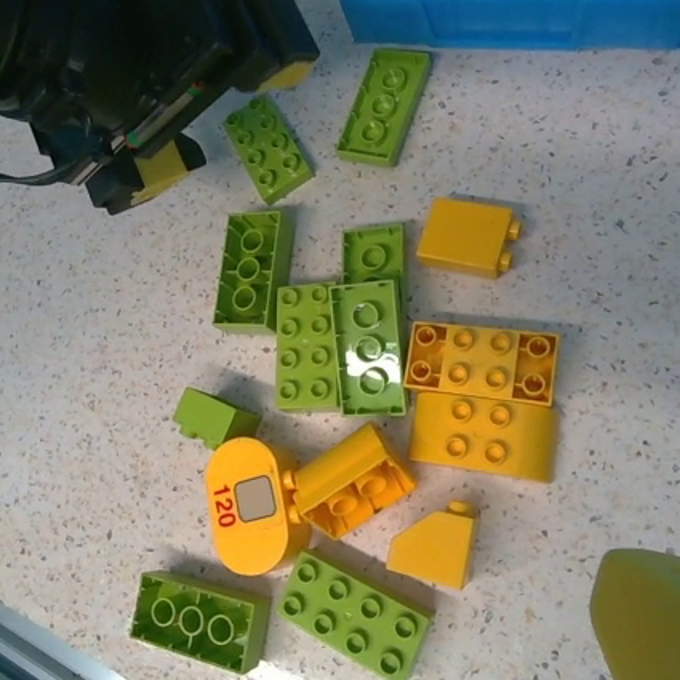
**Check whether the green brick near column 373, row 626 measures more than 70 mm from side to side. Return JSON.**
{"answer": false}

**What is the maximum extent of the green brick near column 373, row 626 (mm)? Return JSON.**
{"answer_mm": 63}

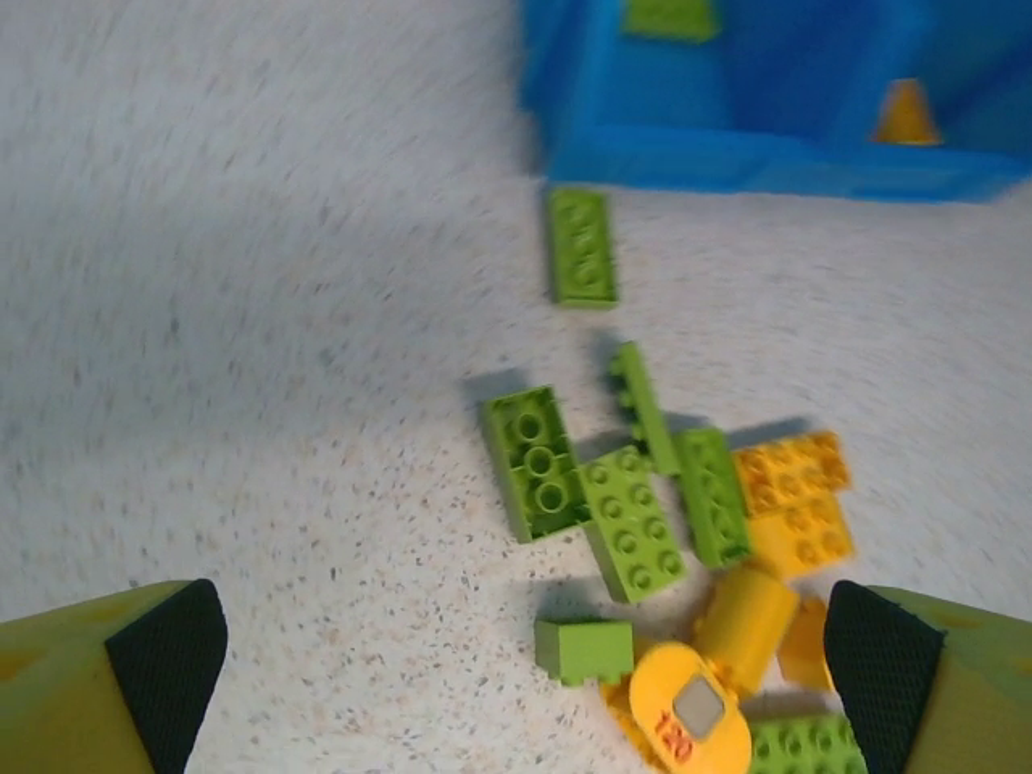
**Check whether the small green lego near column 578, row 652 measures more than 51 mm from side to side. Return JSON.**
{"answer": false}

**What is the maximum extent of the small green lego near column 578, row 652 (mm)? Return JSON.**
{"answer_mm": 40}

